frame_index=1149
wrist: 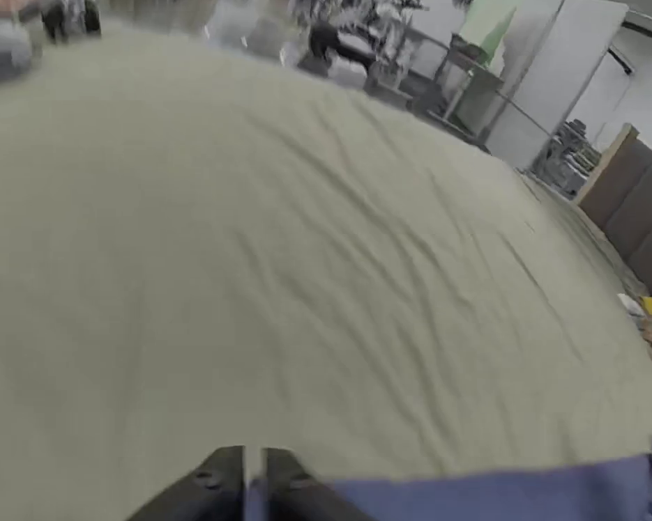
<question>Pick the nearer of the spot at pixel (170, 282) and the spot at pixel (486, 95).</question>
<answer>The spot at pixel (170, 282).</answer>
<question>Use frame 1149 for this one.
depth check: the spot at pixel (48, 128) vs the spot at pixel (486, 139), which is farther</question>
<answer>The spot at pixel (486, 139).</answer>
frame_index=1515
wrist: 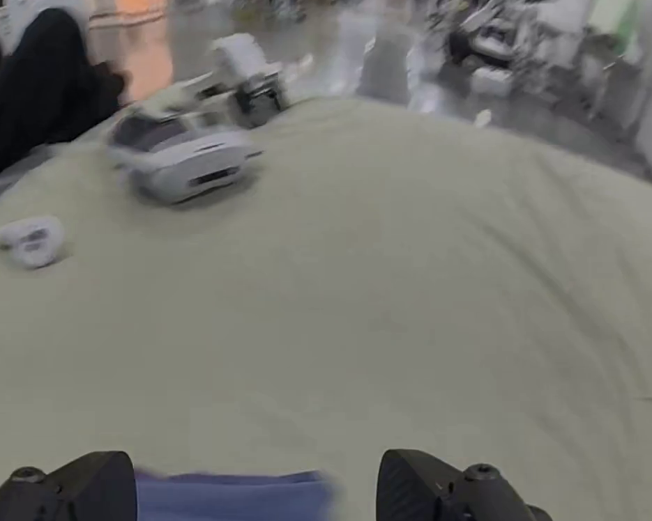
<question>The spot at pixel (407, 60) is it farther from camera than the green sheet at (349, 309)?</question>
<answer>Yes.</answer>
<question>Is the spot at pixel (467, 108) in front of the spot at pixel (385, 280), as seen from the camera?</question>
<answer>No.</answer>
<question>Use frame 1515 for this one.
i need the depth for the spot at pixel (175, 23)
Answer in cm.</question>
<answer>451.7cm.</answer>
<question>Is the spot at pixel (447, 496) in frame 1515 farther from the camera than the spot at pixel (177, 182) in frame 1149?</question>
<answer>No.</answer>
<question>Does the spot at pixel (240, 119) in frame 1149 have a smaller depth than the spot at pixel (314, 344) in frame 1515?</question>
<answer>No.</answer>
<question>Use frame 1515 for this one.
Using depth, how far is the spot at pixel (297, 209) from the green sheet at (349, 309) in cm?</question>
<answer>20.0cm.</answer>
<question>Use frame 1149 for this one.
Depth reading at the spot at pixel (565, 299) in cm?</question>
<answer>60.6cm.</answer>
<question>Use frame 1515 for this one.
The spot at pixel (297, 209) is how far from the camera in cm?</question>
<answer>58.5cm.</answer>
